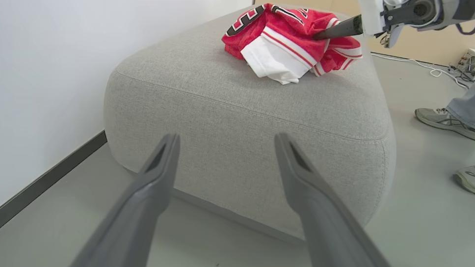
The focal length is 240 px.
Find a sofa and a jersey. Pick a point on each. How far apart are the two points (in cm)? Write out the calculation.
Sofa: pixel (237, 108), depth ~ 36.7 cm
Jersey: pixel (281, 40), depth ~ 37.1 cm
Gap in the image plane ~ 12.6 cm
Depth gap = 37.1 - 36.7 = 0.4 cm
Total distance = sqrt(gap in the image plane**2 + depth gap**2) = sqrt(12.6**2 + 0.4**2) = 12.6 cm
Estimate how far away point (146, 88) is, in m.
0.41
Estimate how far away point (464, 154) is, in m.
0.81
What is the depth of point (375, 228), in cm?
54.8
